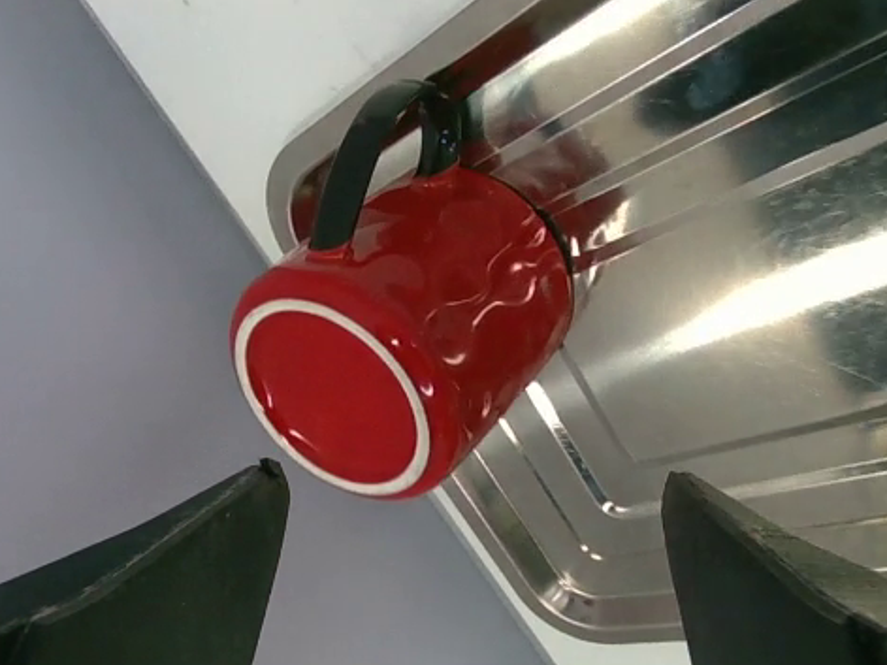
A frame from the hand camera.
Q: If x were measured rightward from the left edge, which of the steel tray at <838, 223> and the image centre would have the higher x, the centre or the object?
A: The object.
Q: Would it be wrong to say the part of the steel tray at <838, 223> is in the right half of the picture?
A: No.
